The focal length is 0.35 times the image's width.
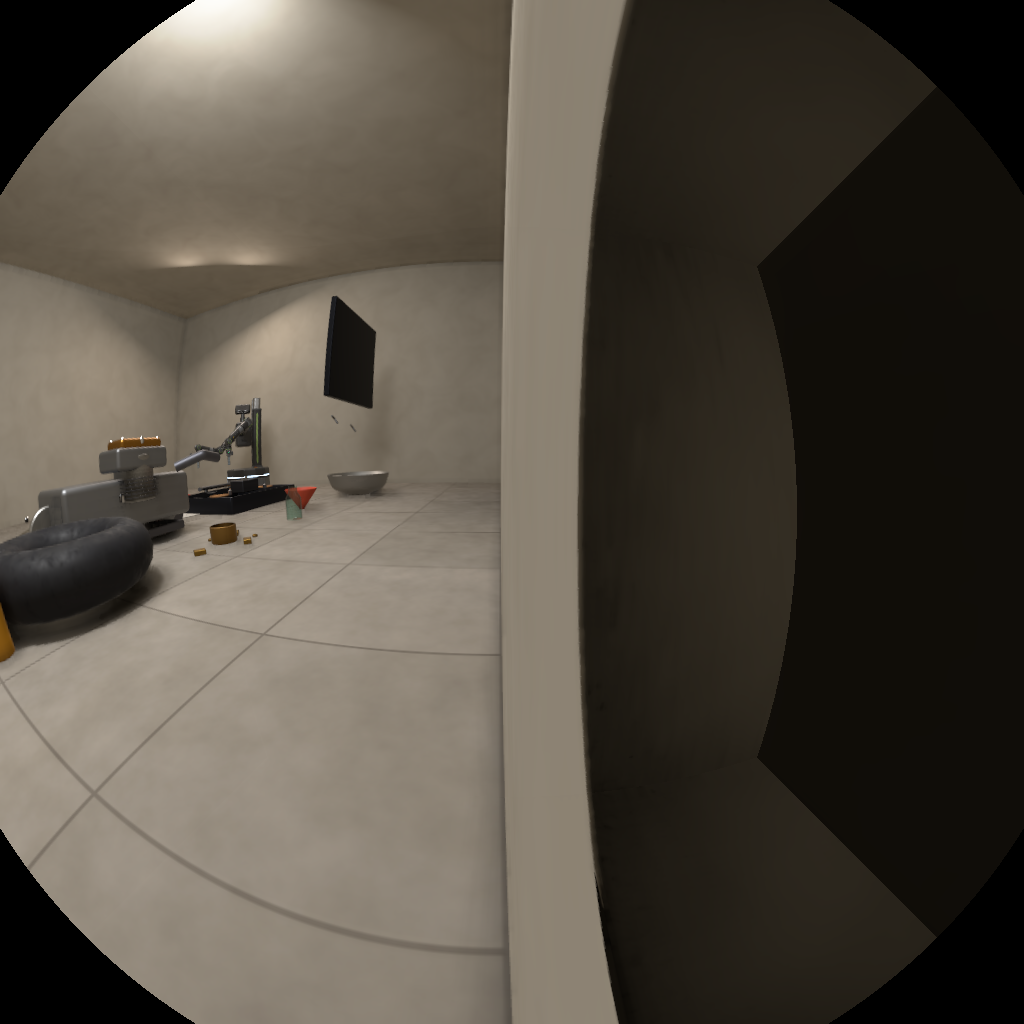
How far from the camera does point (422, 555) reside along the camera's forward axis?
1231mm

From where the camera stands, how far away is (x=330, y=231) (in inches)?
100.86

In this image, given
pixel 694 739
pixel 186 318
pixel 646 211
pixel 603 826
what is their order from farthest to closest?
pixel 186 318 > pixel 603 826 > pixel 646 211 > pixel 694 739

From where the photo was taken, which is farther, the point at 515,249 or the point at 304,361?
the point at 304,361

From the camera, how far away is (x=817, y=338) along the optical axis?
0.065m

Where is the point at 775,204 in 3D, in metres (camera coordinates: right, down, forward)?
(0.083, -0.097, 0.062)

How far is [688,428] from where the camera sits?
0.484 ft

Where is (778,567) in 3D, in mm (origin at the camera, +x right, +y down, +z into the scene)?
(81, 17, 89)

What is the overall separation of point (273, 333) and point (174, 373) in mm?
2000

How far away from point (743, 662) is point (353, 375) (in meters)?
3.126

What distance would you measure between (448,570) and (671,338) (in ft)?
3.287

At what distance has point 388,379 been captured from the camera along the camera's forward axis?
12.549 feet

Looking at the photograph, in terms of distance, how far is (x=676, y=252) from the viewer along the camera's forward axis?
0.133 meters

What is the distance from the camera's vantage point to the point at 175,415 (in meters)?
3.686

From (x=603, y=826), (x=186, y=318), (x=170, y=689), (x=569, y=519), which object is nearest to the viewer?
(x=569, y=519)

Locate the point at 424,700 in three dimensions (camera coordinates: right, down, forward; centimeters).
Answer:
(-13.0, 28.1, 48.0)

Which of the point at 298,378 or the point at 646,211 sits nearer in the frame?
the point at 646,211

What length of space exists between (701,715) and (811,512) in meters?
0.097

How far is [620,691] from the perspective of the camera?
0.740ft

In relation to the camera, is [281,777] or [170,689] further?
[170,689]

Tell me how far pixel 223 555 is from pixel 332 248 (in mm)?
3654

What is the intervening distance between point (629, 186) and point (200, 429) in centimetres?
591.2

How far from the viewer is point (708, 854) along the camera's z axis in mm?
85
